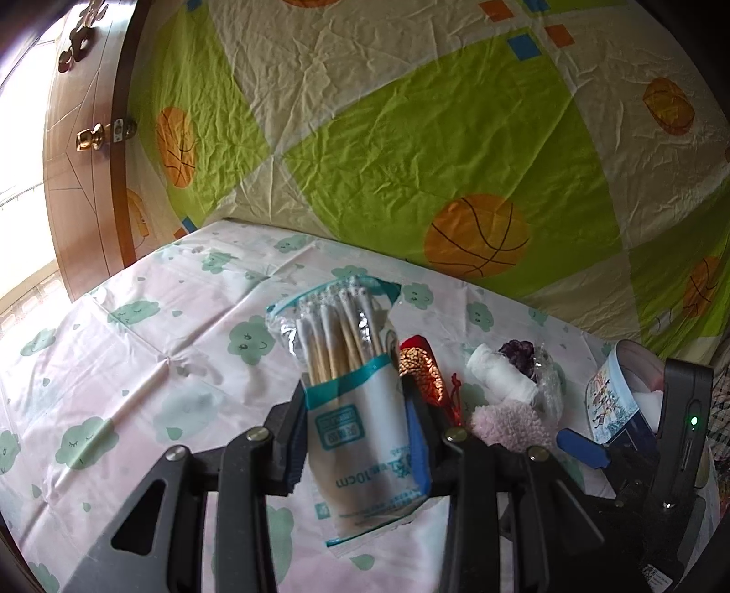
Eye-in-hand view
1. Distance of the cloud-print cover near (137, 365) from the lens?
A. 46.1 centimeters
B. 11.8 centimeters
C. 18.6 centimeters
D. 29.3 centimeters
C. 18.6 centimeters
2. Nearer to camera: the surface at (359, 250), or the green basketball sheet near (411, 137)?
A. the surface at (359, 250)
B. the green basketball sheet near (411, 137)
B. the green basketball sheet near (411, 137)
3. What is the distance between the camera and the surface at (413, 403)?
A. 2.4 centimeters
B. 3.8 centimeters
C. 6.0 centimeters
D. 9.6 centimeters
D. 9.6 centimeters
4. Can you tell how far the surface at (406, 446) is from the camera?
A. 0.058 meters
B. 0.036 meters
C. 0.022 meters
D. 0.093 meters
D. 0.093 meters
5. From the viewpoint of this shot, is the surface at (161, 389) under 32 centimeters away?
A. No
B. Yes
B. Yes
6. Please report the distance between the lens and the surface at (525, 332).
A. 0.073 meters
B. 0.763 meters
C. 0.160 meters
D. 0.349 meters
D. 0.349 meters
